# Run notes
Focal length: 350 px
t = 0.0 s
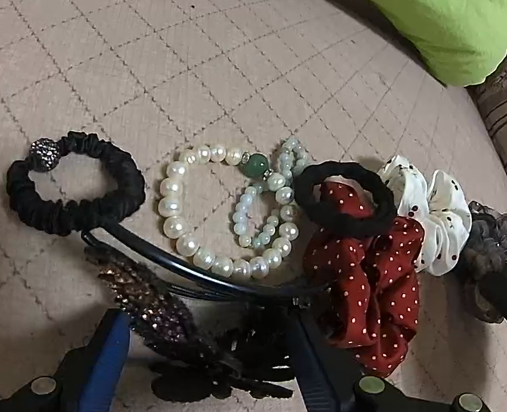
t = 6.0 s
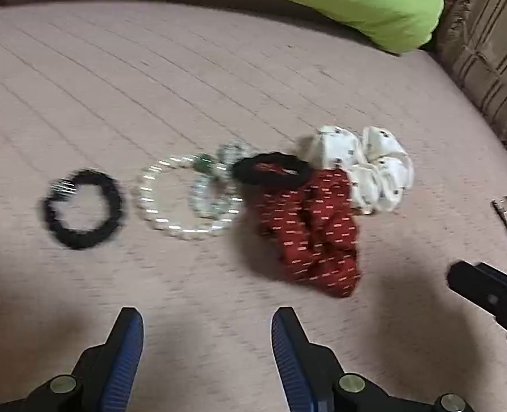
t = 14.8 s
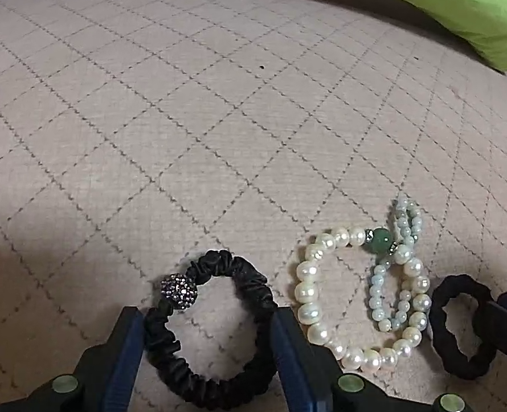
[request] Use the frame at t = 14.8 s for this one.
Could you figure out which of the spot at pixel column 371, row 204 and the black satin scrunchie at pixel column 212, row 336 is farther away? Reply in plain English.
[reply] Looking at the spot at pixel column 371, row 204 and the black satin scrunchie at pixel column 212, row 336, the one further back is the spot at pixel column 371, row 204.
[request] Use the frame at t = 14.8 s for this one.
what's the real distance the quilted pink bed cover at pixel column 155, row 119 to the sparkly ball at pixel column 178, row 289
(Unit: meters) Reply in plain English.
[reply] Measured in 3D, the distance from the quilted pink bed cover at pixel column 155, row 119 to the sparkly ball at pixel column 178, row 289 is 0.097m.
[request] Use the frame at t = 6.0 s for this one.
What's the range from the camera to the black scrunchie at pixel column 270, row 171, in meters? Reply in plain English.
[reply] From the lens, the black scrunchie at pixel column 270, row 171 is about 0.231m away.
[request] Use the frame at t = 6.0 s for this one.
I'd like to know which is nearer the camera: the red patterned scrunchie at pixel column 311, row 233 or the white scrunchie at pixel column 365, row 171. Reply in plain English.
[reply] Of the two, the red patterned scrunchie at pixel column 311, row 233 and the white scrunchie at pixel column 365, row 171, the one nearest the camera is the red patterned scrunchie.
